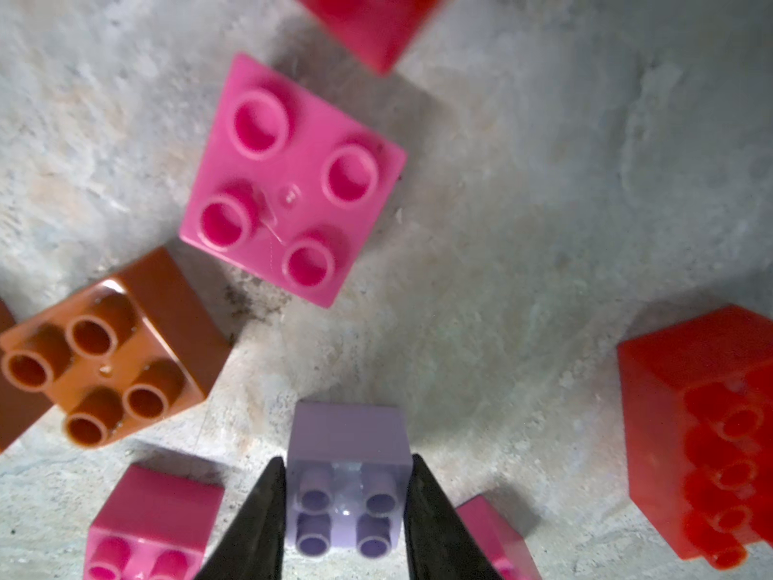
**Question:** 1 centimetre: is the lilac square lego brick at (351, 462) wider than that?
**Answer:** Yes

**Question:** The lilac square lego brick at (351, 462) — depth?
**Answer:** 81 millimetres

